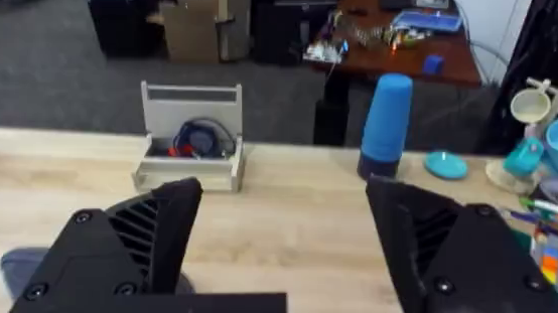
Question: Is it point [248, 72] or point [474, 10] that's farther from the camera?
Answer: point [248, 72]

Question: Is it point [48, 171] or point [312, 98] that's farther from the camera?
Answer: point [312, 98]

Question: Is it point [42, 20] or point [187, 265] that's farther from the camera?
Answer: point [42, 20]

Question: If you stretched a string from point [312, 98] straight to point [187, 265], how long would it be, in meters? Just the number.
Answer: 2.42

